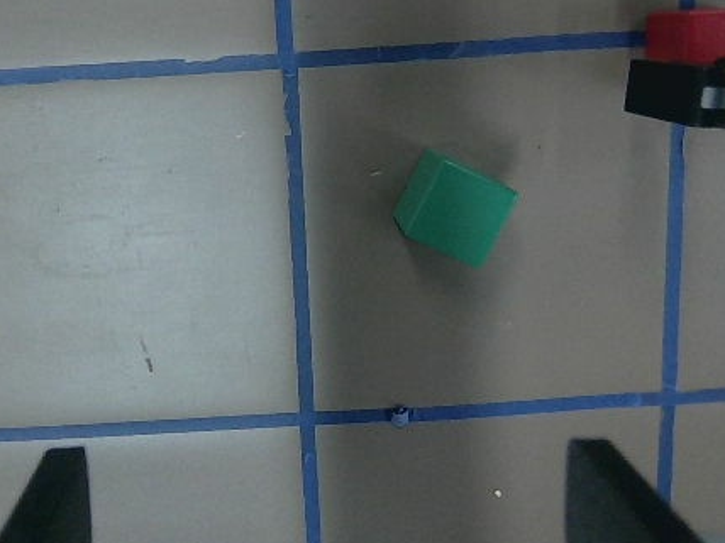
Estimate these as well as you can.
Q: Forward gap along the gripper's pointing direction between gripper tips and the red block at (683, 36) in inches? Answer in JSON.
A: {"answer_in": 11.3}
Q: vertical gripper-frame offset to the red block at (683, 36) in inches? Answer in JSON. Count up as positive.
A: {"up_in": 4.1}
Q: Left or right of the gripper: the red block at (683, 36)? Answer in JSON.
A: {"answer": "right"}
